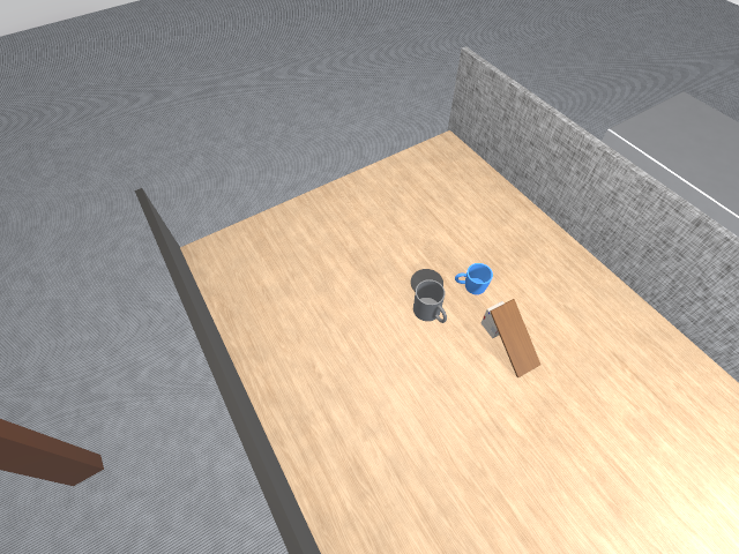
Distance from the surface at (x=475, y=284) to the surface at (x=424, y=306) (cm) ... 16.8 cm
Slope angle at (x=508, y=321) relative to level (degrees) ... 35 deg
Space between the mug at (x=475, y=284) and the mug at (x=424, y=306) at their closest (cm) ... 7.4 cm
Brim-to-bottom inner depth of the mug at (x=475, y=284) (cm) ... 6.3 cm
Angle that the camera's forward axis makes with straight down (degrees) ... 33 deg
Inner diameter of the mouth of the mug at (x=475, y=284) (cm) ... 6.3 cm
